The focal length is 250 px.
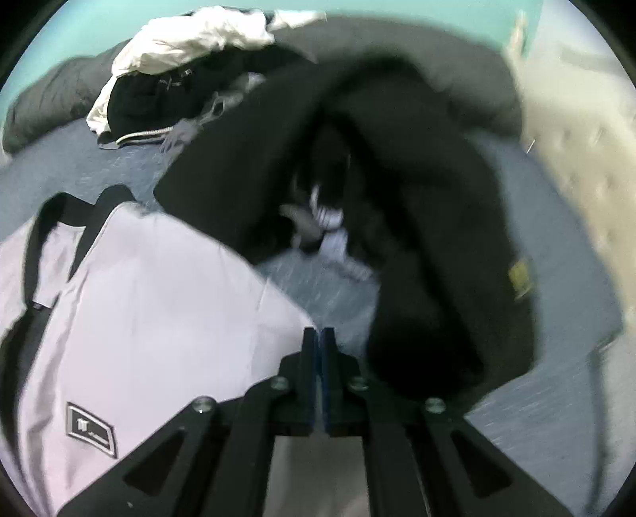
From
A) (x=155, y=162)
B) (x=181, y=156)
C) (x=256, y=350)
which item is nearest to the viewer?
(x=256, y=350)

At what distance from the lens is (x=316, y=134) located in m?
0.13

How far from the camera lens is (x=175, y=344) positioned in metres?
0.12

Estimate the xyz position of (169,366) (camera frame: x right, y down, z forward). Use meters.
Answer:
(-0.086, 0.054, 0.115)

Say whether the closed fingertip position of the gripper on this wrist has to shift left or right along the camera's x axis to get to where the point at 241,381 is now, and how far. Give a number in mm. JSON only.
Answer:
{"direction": "left", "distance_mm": 41}

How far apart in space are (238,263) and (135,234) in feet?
0.28

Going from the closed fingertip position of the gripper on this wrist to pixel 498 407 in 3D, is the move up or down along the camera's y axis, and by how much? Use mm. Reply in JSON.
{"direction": "down", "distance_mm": 71}

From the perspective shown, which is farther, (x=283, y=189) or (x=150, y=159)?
(x=150, y=159)

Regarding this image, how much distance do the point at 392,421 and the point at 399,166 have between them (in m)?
0.11

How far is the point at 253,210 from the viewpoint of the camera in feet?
0.47

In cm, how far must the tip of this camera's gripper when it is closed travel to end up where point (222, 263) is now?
7.2

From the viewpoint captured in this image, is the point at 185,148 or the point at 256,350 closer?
the point at 256,350

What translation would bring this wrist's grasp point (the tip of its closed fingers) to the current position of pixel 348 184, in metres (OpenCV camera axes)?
(0.017, -0.090, 0.010)

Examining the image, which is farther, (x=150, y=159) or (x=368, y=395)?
(x=150, y=159)

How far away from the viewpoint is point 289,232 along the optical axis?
0.16 metres

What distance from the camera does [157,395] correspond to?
10.7 centimetres

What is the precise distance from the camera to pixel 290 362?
3.85 inches

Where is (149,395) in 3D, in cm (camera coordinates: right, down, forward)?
(-10.0, 7.3, 10.6)

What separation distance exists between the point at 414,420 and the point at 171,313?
13.6cm

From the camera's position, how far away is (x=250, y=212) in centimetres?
14.4

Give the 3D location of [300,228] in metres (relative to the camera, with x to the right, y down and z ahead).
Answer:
(-0.011, -0.028, 0.151)

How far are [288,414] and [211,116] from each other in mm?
337

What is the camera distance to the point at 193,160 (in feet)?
0.50

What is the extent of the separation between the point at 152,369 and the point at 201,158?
0.15 metres

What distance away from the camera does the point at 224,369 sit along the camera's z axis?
0.12m

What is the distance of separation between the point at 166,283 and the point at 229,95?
0.29 m

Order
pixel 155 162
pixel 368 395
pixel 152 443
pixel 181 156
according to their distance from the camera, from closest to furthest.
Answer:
pixel 152 443
pixel 368 395
pixel 181 156
pixel 155 162
